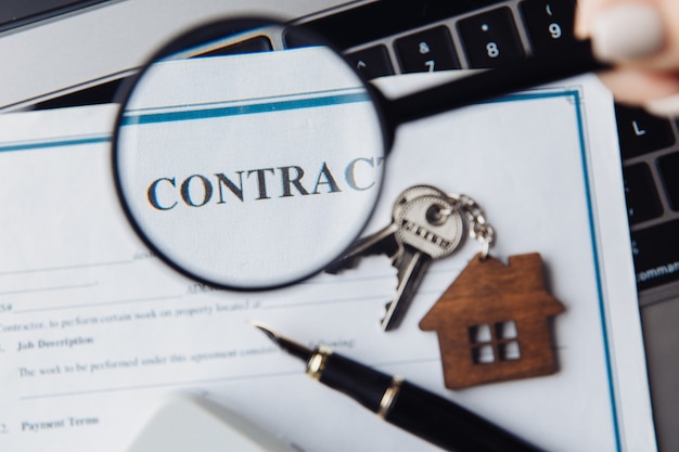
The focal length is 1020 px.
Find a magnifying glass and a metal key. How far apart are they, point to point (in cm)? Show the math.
Magnifying glass: at (269, 149), depth ≈ 30.4 cm
Metal key: at (421, 246), depth ≈ 30.5 cm
Offset in the image plane ≈ 5.4 cm
Depth offset = 30.5 - 30.4 = 0.1 cm
Total distance = sqrt(offset in the image plane^2 + depth offset^2) = sqrt(5.4^2 + 0.1^2) = 5.4 cm
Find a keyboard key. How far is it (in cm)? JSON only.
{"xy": [426, 51], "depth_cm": 29.7}
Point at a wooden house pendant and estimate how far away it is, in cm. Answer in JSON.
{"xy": [495, 322], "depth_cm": 30.6}
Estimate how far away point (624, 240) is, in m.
0.306
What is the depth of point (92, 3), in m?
0.293
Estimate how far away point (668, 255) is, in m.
0.303
